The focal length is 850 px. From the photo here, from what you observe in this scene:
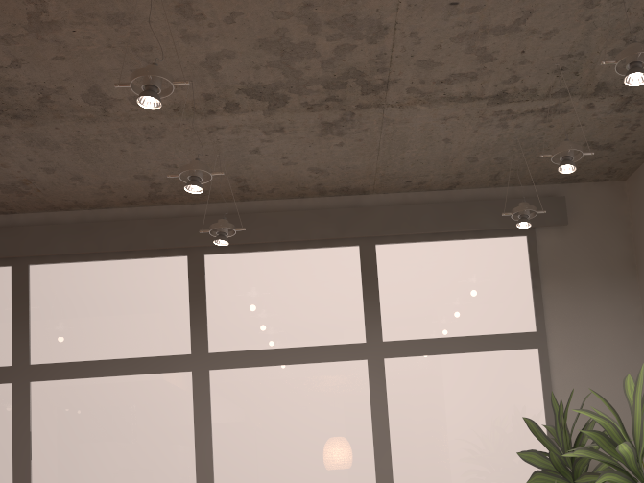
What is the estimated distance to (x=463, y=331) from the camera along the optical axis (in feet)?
16.3

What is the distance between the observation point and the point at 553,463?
420 centimetres

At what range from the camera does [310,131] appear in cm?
420

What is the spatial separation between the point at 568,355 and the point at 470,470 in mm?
899

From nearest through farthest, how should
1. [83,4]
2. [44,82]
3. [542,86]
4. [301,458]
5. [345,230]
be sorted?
[83,4], [44,82], [542,86], [301,458], [345,230]

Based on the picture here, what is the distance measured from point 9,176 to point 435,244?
2.39m

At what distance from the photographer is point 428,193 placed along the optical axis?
204 inches

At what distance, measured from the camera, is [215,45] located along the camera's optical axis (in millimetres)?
3361

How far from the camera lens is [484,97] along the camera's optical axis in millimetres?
3924

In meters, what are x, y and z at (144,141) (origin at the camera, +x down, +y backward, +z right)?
(-0.47, -4.23, -0.85)

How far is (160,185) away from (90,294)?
2.60ft

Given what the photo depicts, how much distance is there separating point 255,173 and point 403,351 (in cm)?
133

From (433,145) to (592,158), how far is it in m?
1.00

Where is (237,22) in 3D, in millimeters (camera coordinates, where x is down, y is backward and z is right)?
(-787, -3205, -302)

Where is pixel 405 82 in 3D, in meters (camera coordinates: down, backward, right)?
(-0.68, -3.73, 0.36)

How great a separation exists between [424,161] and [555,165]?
793 millimetres

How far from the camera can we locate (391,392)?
487 cm

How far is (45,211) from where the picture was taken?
518 centimetres

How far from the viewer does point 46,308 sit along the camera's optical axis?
5.03 meters

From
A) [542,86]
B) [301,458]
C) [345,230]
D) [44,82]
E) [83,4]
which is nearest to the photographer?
[83,4]

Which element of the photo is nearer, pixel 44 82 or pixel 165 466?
pixel 44 82

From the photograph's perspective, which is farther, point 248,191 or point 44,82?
point 248,191

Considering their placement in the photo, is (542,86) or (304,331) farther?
(304,331)
